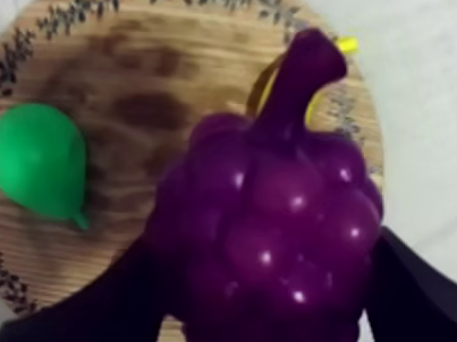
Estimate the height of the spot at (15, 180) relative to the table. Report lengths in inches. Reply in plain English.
The spot at (15, 180) is 2.4 inches above the table.
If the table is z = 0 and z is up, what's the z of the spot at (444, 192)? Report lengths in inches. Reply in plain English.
The spot at (444, 192) is 0.0 inches above the table.
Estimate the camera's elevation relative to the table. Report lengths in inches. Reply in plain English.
The camera is 12.3 inches above the table.
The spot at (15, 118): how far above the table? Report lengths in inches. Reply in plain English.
Measured up from the table, the spot at (15, 118) is at 2.1 inches.
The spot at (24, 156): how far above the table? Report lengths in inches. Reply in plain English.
The spot at (24, 156) is 2.5 inches above the table.
